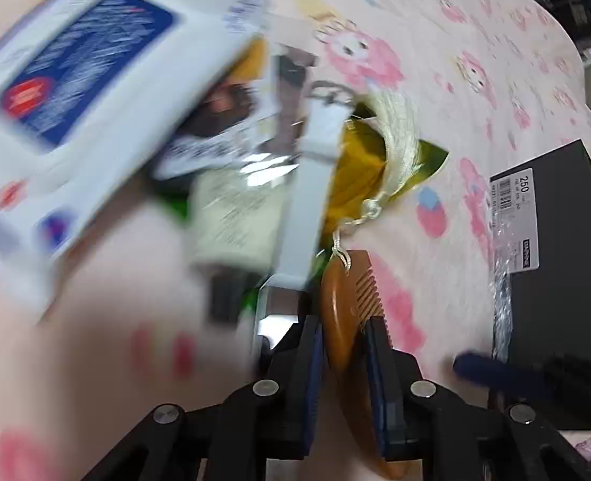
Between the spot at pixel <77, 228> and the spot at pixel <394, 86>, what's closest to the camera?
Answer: the spot at pixel <77, 228>
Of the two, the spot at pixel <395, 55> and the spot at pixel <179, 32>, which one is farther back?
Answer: the spot at pixel <395, 55>
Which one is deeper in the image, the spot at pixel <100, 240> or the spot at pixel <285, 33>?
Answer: the spot at pixel <285, 33>
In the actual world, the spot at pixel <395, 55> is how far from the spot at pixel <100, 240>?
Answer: 24 cm
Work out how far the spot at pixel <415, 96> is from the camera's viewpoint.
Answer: 22 cm
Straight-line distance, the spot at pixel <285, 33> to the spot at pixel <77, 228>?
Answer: 16 cm
